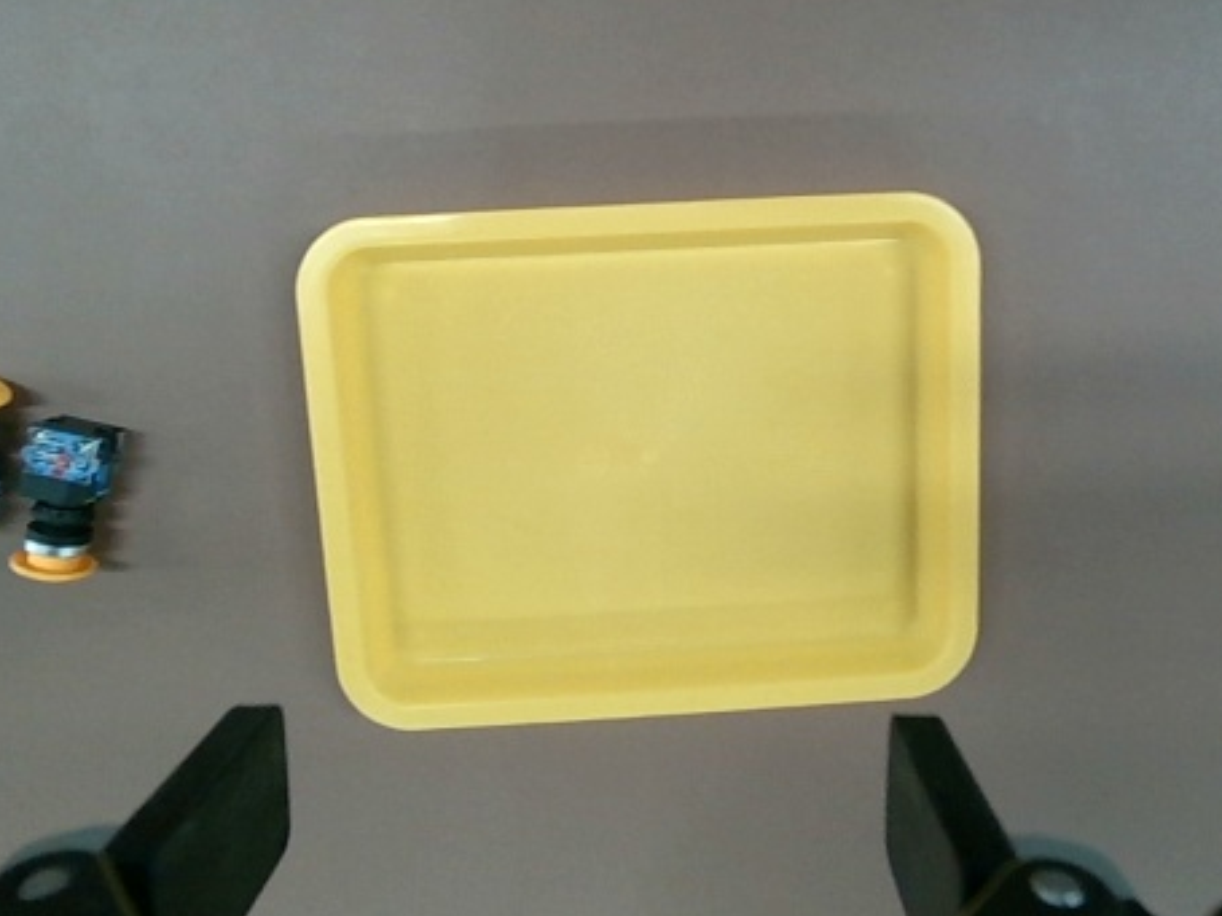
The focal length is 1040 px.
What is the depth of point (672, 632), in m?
0.568
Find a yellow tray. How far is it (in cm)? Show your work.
Pixel: (645, 452)
Opposite edges: (318, 477), (975, 443)
Size in pixels = √((975 − 318)² + (477 − 443)²) = 658 px
True size ≈ 33.3 cm
Distance = focal length × true size ÷ size in pixels = 1040 × 33.3 ÷ 658 = 52.6 cm
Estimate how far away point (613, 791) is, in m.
0.581
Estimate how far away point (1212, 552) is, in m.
0.574
